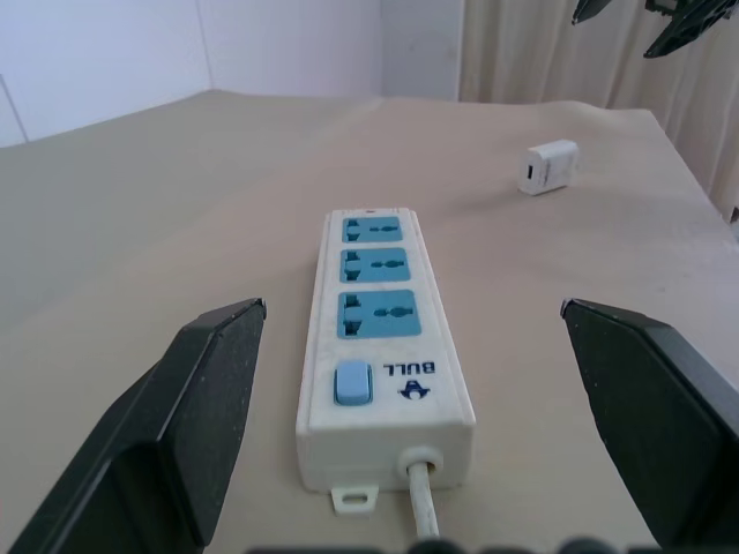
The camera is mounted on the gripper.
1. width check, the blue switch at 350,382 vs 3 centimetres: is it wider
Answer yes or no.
No
